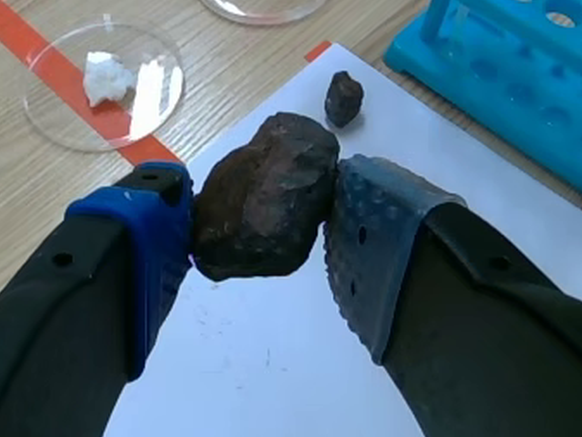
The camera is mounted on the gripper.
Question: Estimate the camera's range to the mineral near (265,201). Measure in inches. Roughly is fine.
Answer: 5 in

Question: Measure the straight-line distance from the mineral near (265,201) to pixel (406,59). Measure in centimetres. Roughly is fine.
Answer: 25 cm

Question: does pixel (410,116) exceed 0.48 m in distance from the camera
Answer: Nope

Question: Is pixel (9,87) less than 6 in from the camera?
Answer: Nope

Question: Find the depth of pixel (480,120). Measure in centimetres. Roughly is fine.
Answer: 36 cm

